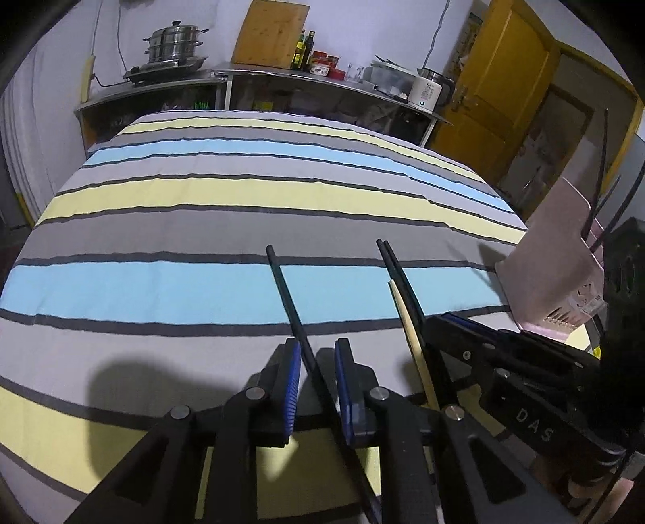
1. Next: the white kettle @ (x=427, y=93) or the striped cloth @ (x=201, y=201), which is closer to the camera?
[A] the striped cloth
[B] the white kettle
A
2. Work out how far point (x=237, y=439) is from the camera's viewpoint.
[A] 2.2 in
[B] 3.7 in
A
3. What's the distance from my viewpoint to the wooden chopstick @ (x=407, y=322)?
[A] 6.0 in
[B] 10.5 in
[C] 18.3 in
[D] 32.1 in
A
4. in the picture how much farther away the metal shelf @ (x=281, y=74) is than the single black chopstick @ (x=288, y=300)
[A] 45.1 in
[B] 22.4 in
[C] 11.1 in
B
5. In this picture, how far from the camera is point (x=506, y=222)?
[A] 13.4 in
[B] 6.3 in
A
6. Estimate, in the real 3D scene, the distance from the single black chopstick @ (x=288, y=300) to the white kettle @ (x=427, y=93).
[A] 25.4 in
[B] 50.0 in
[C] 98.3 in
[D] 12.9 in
B
